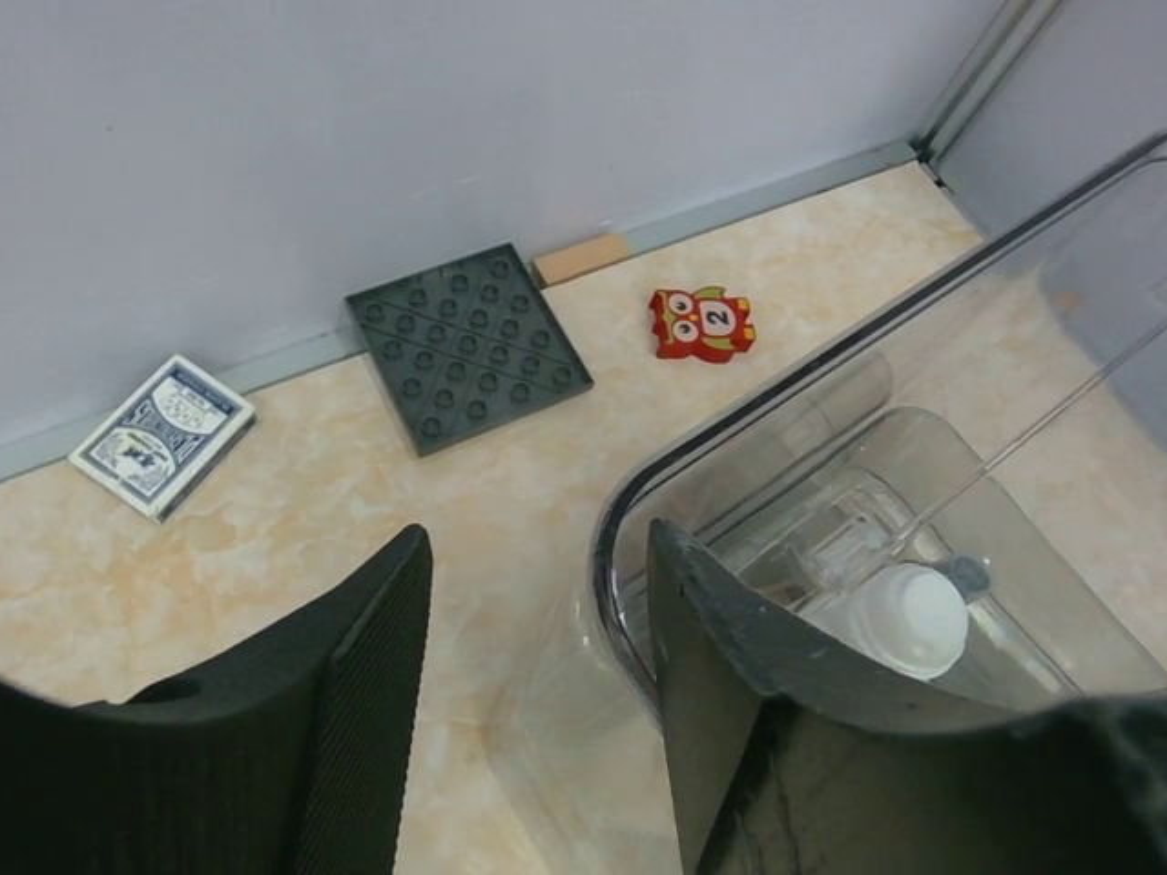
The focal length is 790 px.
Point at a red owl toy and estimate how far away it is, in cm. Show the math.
Location: (704, 329)
Edges: (653, 329), (748, 321)
Apparent size = √((748 − 653)² + (329 − 321)²) = 95 px
Physical size ≈ 7.0 cm
Depth = focal length × physical size / apparent size = 790 × 7.0 / 95 = 58.2 cm
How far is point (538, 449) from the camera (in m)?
0.519
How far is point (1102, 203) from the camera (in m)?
0.216
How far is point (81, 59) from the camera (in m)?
0.321
